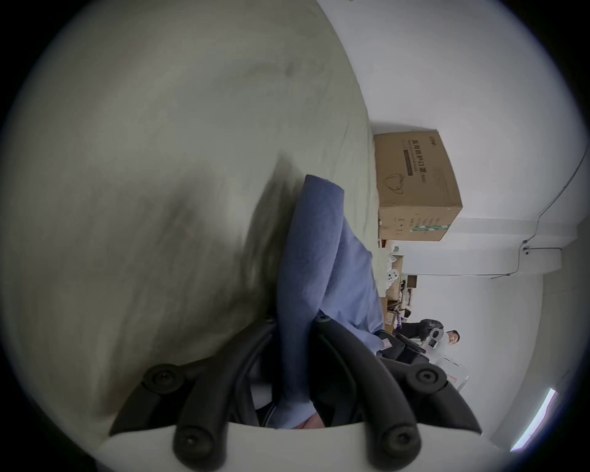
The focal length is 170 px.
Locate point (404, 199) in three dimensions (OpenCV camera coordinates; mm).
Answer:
(578, -199, 800)

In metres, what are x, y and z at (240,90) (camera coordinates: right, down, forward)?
(-0.029, -0.076, 0.067)

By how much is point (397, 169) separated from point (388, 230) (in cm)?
41.8

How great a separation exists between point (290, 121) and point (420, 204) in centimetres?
91.4

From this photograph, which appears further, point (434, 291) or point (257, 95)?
point (434, 291)

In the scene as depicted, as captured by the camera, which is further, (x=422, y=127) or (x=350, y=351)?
(x=422, y=127)

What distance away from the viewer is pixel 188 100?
4.6 cm

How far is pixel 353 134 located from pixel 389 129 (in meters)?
0.98

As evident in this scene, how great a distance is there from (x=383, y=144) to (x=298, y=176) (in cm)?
117.5

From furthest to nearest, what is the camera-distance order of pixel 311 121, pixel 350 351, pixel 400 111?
pixel 400 111
pixel 311 121
pixel 350 351

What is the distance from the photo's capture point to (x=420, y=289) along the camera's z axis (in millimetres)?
2531

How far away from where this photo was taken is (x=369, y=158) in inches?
21.26

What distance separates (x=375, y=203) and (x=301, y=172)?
623mm

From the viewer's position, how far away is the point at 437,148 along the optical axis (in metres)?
0.77

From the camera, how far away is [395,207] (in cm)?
81.7

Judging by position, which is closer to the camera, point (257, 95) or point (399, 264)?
point (257, 95)

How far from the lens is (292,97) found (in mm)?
111

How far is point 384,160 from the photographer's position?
36.39 inches

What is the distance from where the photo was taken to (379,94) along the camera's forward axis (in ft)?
2.36

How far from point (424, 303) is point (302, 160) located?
3474mm

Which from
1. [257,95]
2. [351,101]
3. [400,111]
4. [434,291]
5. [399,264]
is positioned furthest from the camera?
[434,291]

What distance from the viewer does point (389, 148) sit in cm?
93.6

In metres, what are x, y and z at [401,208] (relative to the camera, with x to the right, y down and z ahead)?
(0.561, -0.150, 0.811)
